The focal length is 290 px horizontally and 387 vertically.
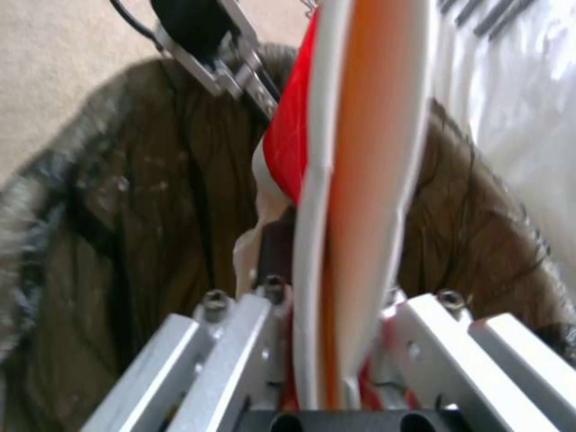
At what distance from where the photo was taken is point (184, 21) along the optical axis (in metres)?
0.187

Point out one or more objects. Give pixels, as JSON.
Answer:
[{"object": "flattened red-and-white paper cup", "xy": [353, 156]}]

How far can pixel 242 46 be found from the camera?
0.207 meters

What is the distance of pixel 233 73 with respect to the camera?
213mm

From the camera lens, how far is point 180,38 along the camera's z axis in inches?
7.50

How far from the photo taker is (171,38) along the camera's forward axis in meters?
0.189

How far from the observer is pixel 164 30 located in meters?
0.187

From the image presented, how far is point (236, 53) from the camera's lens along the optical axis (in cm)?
20.8
